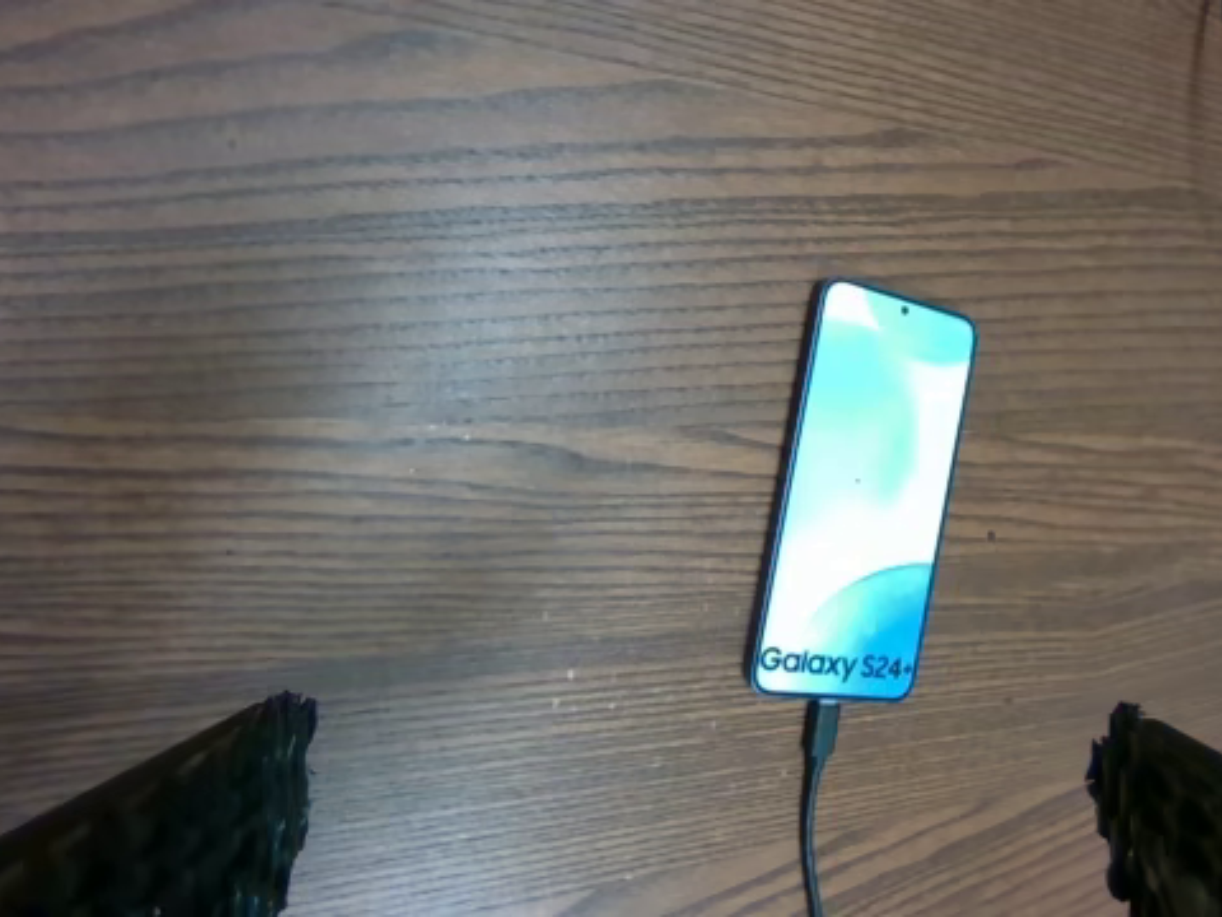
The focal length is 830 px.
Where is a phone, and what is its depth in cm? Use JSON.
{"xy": [854, 551], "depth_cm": 31.8}
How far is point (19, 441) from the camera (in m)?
0.214
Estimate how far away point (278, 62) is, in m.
0.232
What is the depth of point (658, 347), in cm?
28.7
